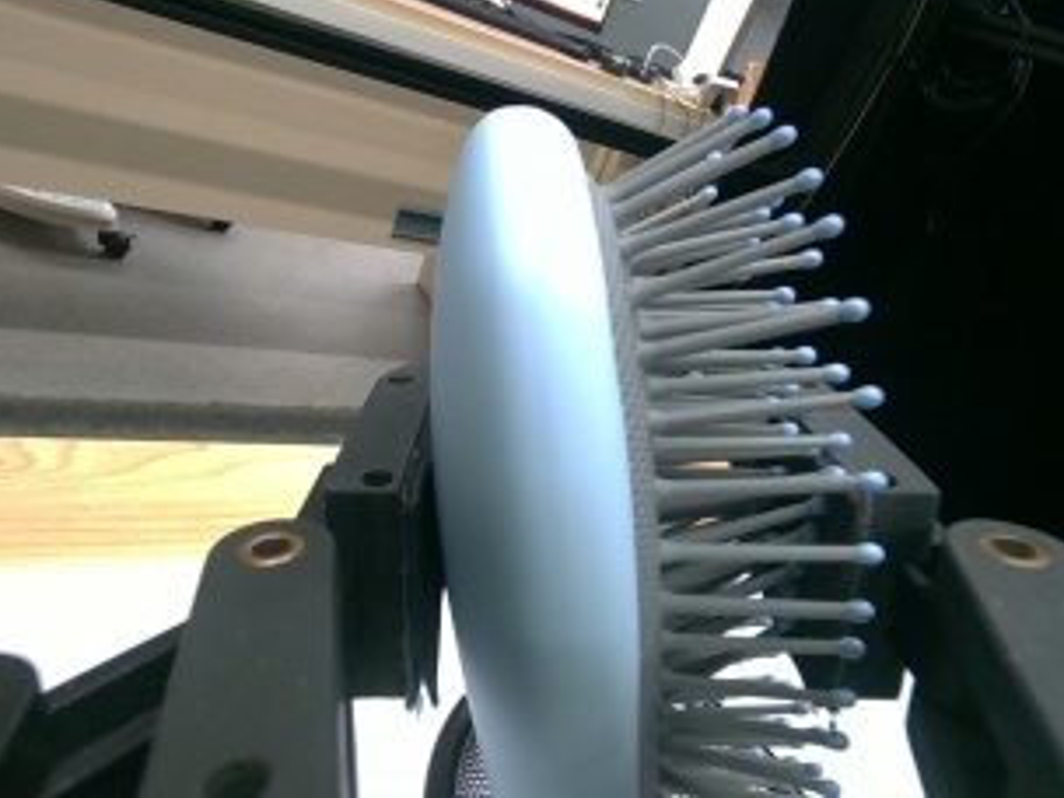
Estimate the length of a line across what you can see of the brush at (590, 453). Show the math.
Physical size ≈ 4.5 cm
Opposite edges: (435, 453), (838, 453)
Apparent size = 838 − 435 = 403 px
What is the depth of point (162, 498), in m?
0.331
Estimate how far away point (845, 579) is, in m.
0.079
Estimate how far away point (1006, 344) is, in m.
1.200
